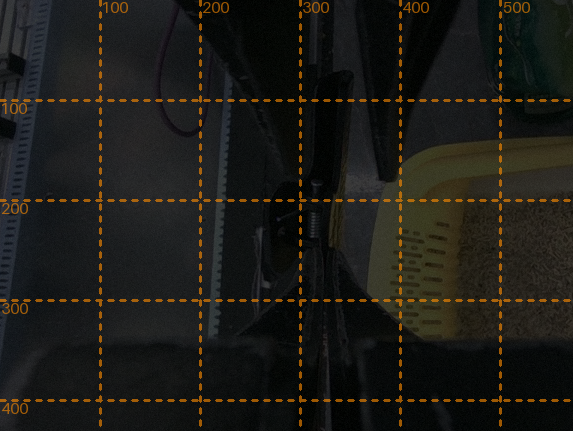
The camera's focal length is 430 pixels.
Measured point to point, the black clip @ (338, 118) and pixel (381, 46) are 3.0 cm apart.
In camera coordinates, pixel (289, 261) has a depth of 16.3 cm.
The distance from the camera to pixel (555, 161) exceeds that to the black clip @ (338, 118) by 15.4 cm.
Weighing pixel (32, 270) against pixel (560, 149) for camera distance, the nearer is pixel (560, 149).
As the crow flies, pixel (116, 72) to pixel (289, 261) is 60.8 cm.
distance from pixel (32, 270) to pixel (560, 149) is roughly 69.2 cm
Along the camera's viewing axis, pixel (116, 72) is 66.5 cm out.
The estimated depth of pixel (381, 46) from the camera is 12.4 cm.
